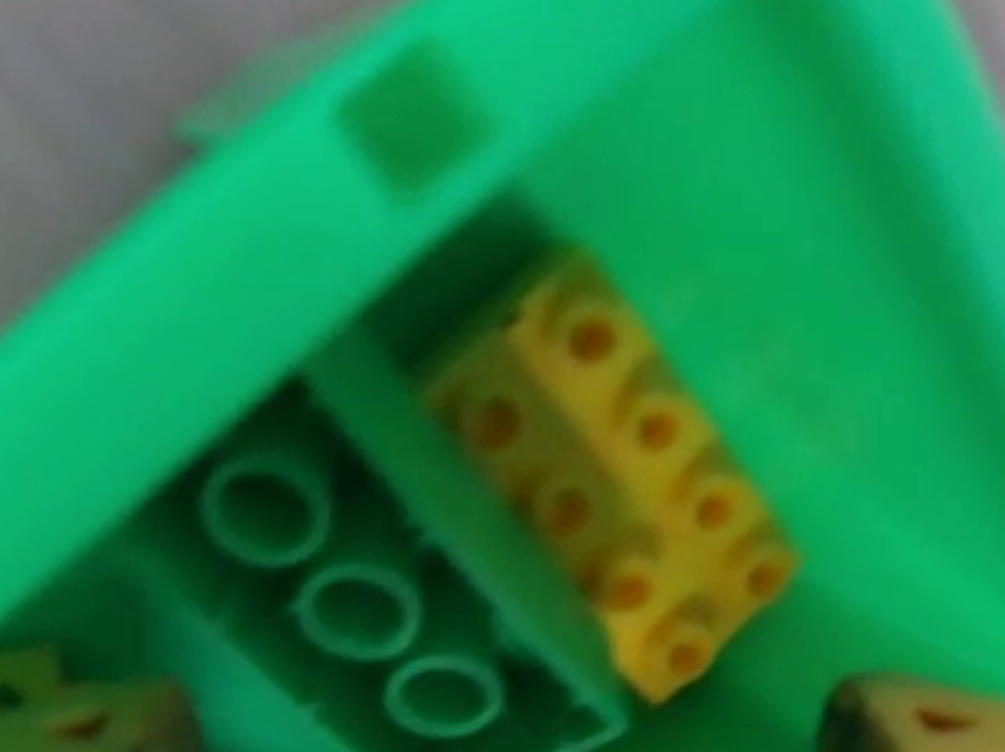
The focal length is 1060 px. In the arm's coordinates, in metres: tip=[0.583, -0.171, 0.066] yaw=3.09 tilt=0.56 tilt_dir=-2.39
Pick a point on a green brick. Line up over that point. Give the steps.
Green brick: at (378, 628)
Spot straight below the gripper: (419, 631)
Offset right in the picture ≈ -0.005 m
Offset up in the picture ≈ 0.001 m
Picture right, in the arm's axes = (cos(yaw), sin(yaw)) = (cos(3.09), sin(3.09)) = (-0.999, 0.052)
Picture up, in the arm's axes = (-sin(yaw), cos(yaw)) = (-0.052, -0.999)
Move = offset right × picture right + offset up × picture up = -0.005 × (-0.999, 0.052) + 0.001 × (-0.052, -0.999) = (0.005, -0.001) m
Target = tip + move = (0.583, -0.171) + (0.005, -0.001) = (0.588, -0.172) m
Length of the move = √(0.005² + (-0.001)²) = 0.005 m
Already lined up (within 0.02 m)? 0.005 < 0.02, so yes
